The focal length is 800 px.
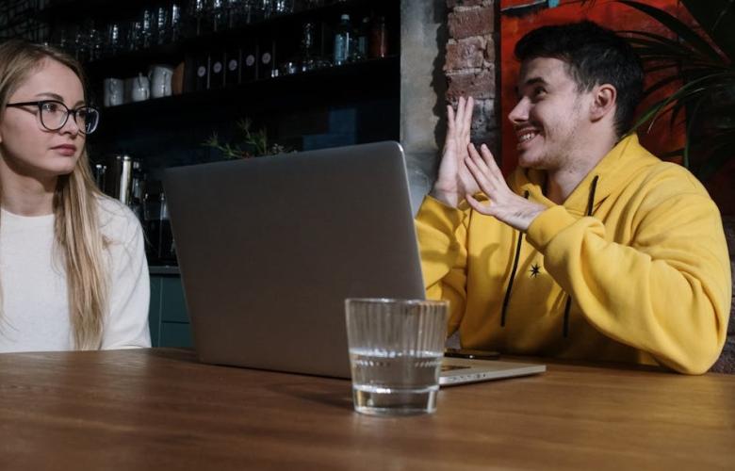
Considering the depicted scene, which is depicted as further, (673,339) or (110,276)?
(110,276)

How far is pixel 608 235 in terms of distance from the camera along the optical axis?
1680 mm

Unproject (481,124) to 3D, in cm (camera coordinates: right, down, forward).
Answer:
(38, -37, 267)

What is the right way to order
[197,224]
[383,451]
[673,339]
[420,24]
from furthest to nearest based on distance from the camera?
1. [420,24]
2. [673,339]
3. [197,224]
4. [383,451]

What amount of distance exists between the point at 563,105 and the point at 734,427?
1.32 meters

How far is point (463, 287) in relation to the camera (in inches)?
74.1

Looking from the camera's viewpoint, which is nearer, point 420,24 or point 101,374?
point 101,374

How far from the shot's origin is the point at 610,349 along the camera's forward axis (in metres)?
1.64

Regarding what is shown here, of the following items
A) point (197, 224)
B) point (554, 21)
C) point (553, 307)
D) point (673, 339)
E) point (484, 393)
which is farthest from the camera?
point (554, 21)

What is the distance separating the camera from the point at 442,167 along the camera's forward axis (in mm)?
1833

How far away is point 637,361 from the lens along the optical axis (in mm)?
1598

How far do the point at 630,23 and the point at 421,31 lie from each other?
0.85 meters

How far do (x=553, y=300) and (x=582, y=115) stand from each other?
1.62 ft

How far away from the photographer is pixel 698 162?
210cm

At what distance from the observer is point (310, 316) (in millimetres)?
927

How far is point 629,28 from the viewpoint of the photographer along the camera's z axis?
2.31 metres

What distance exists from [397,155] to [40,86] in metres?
1.37

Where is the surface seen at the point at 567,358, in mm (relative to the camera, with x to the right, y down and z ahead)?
(376, 231, 1507)

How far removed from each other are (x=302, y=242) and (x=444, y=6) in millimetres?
2160

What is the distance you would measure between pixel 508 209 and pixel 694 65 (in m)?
0.91

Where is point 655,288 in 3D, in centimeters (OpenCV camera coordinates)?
(47, 9, 132)

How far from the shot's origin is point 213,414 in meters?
0.68

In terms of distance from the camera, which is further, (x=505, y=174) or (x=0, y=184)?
(x=505, y=174)
